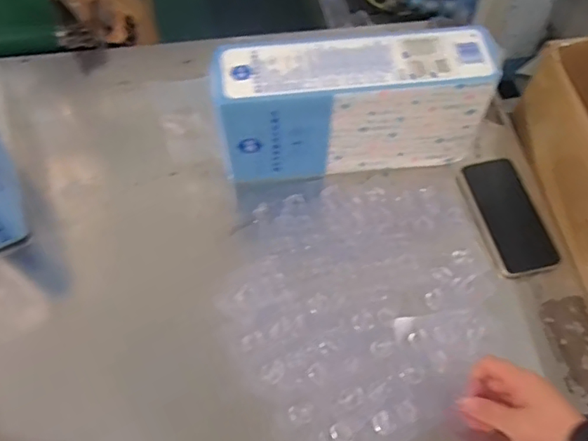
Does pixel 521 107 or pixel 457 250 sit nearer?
pixel 457 250

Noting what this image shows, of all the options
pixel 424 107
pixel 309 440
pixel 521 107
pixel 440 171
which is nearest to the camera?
pixel 309 440

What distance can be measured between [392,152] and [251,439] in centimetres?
37.5

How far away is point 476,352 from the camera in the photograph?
57.8cm

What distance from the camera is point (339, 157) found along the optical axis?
685mm

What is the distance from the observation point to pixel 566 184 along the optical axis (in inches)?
25.83

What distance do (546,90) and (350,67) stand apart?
0.295 metres

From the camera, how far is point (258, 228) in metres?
0.671

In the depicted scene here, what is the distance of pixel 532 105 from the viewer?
29.50 inches

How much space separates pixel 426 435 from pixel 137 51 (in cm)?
69.1

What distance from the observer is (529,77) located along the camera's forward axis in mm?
743

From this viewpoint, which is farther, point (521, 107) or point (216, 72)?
point (521, 107)

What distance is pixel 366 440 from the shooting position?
1.771 feet

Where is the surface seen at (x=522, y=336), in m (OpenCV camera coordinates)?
(0.256, 0.130, 0.598)

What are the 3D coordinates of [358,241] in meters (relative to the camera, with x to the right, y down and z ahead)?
(0.078, 0.025, 0.649)

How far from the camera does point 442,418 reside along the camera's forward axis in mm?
550

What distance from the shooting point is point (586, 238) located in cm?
62.2

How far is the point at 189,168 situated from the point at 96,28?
29.7 cm

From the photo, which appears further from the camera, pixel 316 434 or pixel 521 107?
pixel 521 107

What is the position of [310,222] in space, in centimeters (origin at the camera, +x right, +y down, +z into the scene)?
(2.0, 0.3, 65.9)

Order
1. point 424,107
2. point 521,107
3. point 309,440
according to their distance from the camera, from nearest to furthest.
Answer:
point 309,440, point 424,107, point 521,107

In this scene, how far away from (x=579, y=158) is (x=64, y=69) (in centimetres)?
76.6

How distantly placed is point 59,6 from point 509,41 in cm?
106.7
